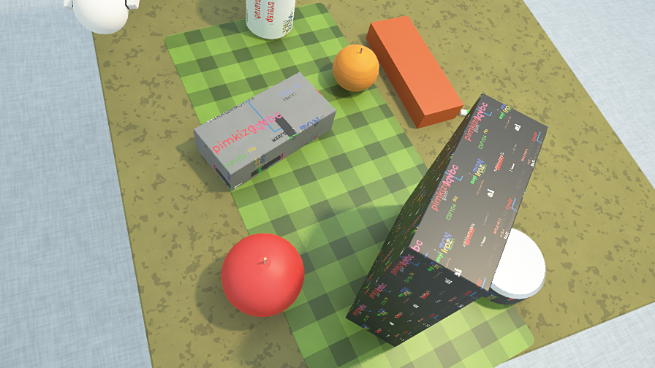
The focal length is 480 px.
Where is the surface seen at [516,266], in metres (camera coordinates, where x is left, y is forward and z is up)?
(-0.208, 0.524, -0.091)

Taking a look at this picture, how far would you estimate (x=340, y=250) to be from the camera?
53.8 centimetres

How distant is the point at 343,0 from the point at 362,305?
487mm

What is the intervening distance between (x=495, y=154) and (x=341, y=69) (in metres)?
0.298

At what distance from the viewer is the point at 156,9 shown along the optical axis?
2.171 feet

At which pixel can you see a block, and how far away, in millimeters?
(413, 71), 641 millimeters

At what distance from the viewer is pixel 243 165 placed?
0.521 metres

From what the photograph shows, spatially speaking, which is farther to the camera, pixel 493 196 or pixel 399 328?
pixel 399 328

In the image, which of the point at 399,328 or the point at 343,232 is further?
the point at 343,232

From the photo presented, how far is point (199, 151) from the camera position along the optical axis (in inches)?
22.28

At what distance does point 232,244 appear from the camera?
522mm

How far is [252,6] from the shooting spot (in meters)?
0.623

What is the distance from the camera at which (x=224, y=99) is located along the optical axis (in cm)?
60.8

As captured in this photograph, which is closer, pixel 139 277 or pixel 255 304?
pixel 255 304

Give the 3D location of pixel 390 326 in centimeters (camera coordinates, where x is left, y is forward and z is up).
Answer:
(-6.0, 45.3, -13.6)

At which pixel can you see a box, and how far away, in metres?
(264, 130), 0.547 metres

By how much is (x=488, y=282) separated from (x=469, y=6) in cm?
59.1

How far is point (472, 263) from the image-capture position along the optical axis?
31.6 centimetres

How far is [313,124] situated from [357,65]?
104 millimetres
